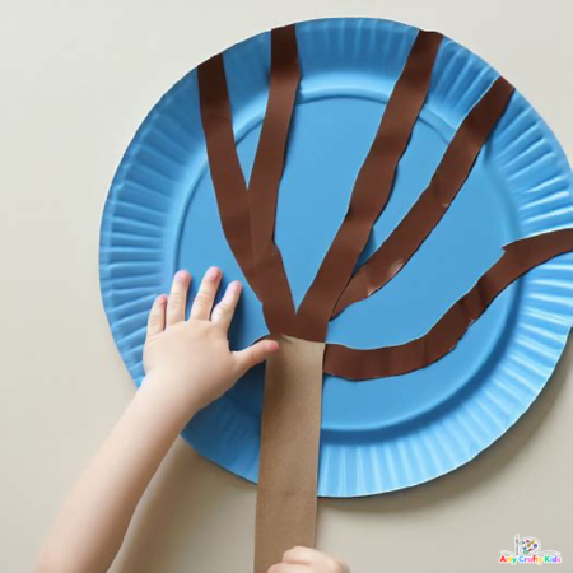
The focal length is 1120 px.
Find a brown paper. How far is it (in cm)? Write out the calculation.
Position in the image: (371, 189)
Opposite edges: (307, 339), (434, 33)
Apparent span = √((434 − 307)² + (339 − 33)²) = 331 px
Physical span ≈ 15.5 cm
Distance = focal length × physical span ÷ apparent span = 1120 × 15.5 ÷ 331 = 52.4 cm
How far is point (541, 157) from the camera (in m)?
0.517
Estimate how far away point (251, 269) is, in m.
0.528
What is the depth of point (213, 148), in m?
0.538
